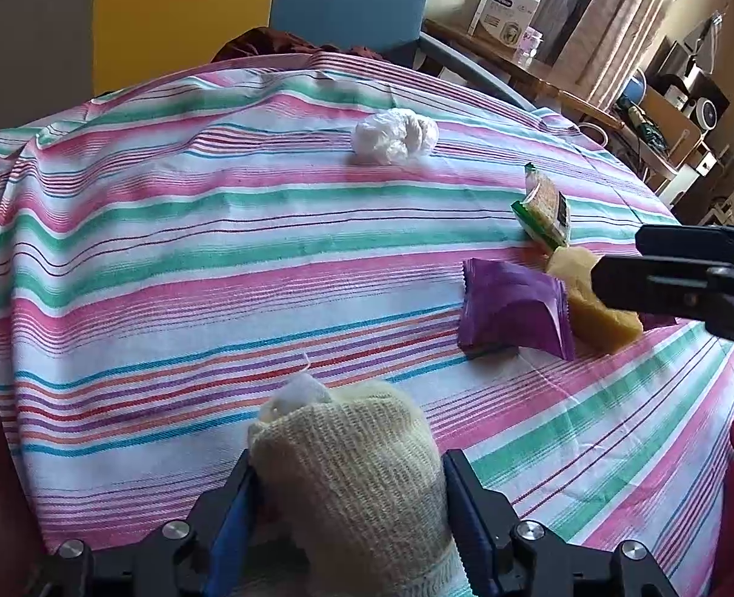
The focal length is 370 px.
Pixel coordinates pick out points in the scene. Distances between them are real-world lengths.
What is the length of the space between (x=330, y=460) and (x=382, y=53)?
0.954m

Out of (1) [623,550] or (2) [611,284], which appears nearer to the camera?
(1) [623,550]

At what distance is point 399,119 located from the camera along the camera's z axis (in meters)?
0.252

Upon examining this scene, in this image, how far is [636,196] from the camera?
48.6 cm

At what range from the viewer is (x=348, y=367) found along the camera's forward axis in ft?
0.517

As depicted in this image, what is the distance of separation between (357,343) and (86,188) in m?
0.208

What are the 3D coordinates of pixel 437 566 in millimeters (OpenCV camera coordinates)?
(22, 77, 86)

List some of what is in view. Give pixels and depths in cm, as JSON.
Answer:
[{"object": "striped tablecloth", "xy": [172, 274], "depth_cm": 16.1}]

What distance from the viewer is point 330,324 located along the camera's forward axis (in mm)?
169

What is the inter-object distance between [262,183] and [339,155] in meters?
0.072

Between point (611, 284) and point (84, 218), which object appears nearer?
point (611, 284)

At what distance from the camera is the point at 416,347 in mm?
175

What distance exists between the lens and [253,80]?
0.286 m

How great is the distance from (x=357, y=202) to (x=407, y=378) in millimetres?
123

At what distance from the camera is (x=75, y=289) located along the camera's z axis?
0.144 meters

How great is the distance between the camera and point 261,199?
8.31 inches

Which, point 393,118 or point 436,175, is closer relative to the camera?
point 393,118

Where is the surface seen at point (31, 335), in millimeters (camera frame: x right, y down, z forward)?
(-145, 9, 112)
